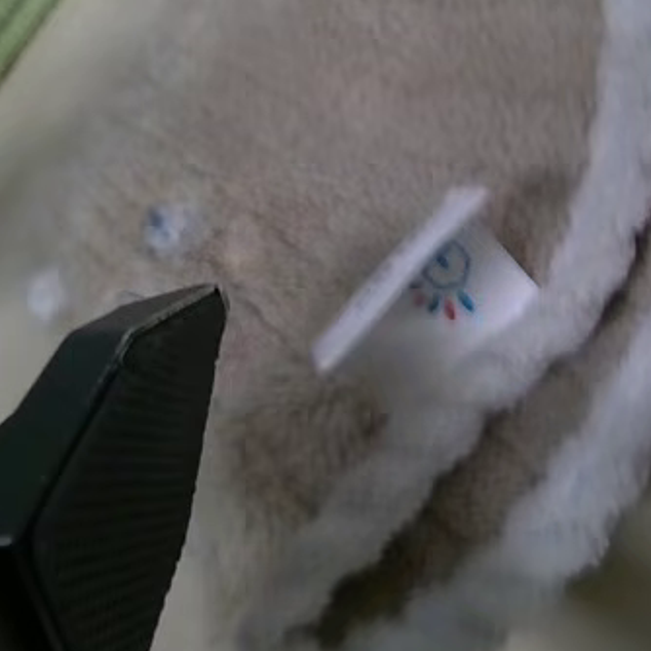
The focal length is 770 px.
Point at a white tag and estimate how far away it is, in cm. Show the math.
Location: (453, 287)
Edges: (384, 264), (472, 349)
Size in pixels = √((472 - 384)² + (349 - 264)²) = 122 px
Physical size ≈ 1.6 cm
Depth = focal length · physical size / size in pixels = 770 · 1.6 / 122 = 10.1 cm
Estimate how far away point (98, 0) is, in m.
0.323
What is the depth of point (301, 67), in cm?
14.2
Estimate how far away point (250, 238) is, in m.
0.133
